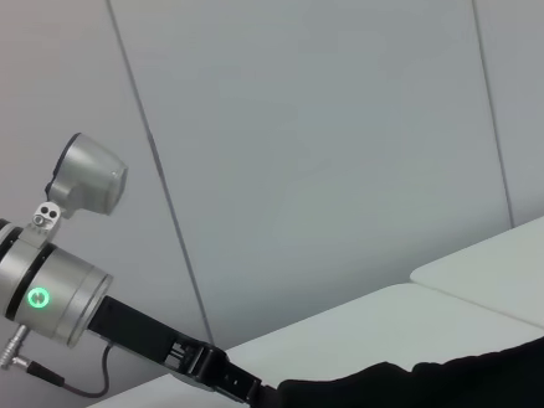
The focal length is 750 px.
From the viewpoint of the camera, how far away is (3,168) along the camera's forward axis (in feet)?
2.443

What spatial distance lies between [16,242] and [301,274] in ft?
1.418

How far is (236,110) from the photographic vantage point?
80.4cm

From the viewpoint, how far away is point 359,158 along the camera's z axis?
856 millimetres

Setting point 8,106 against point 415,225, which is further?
point 415,225

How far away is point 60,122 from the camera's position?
0.753 meters

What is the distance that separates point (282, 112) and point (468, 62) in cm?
23.5

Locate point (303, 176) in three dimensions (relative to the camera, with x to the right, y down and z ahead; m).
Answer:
(0.035, -0.031, 0.840)

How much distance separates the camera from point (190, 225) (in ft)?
2.666

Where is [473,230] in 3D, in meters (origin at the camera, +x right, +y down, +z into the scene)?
(0.249, 0.032, 0.919)

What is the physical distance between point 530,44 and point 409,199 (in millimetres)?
237

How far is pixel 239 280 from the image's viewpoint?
840mm

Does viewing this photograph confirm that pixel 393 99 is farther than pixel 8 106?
Yes

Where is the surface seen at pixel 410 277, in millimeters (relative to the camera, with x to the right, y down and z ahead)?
(155, 82, 835)

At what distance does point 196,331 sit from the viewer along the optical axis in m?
0.836

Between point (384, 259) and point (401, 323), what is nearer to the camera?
point (401, 323)

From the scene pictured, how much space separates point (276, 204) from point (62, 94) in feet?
0.818

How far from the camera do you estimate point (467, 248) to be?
87.4 cm

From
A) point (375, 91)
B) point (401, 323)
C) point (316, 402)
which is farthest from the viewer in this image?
point (375, 91)

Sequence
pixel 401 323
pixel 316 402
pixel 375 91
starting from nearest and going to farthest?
pixel 316 402
pixel 401 323
pixel 375 91

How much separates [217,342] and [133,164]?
222 millimetres

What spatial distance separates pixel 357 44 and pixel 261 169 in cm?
17.4

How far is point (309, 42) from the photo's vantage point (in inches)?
32.02
